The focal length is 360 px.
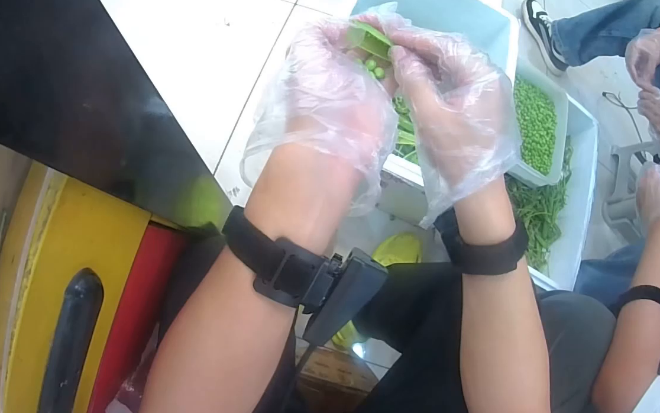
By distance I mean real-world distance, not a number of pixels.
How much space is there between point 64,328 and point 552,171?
90.5 centimetres

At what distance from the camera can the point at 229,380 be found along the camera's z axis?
0.21m

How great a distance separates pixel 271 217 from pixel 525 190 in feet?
2.59

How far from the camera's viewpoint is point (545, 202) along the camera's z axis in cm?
79.8

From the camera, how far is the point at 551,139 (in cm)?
77.6

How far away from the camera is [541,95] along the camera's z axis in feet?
2.68

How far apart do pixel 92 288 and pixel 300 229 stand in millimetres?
119

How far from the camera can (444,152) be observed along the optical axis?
22.5cm

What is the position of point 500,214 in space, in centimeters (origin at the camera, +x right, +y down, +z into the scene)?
(11.9, 0.4, 23.2)

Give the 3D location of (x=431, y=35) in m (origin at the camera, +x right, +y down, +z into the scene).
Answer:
(0.072, -0.115, 0.221)

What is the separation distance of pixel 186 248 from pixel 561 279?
2.762ft

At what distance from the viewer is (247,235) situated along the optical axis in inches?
8.38

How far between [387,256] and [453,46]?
0.58 m

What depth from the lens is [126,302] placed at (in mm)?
216

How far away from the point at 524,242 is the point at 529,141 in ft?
2.12

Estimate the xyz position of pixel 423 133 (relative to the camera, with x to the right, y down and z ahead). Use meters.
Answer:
(0.063, -0.049, 0.234)

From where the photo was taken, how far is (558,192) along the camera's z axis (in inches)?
32.21

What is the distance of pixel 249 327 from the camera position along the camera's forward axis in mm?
207
